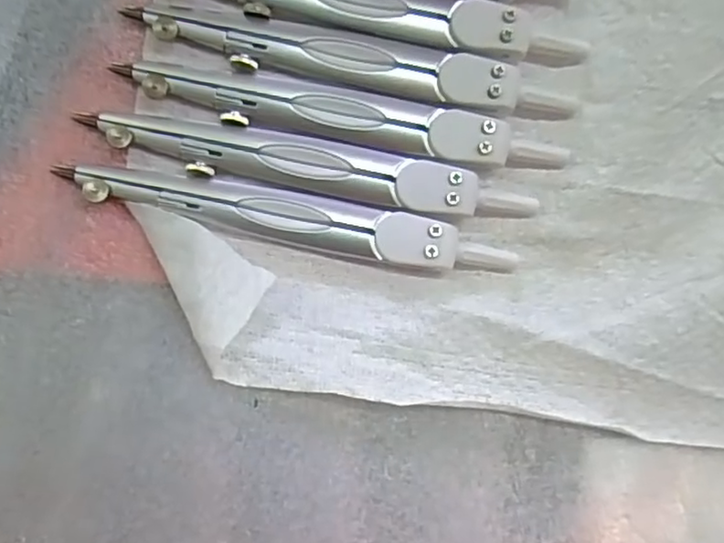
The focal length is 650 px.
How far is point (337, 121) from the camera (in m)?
0.182
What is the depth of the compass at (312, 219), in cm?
18.3
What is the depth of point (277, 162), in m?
0.180
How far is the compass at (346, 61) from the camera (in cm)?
18.5
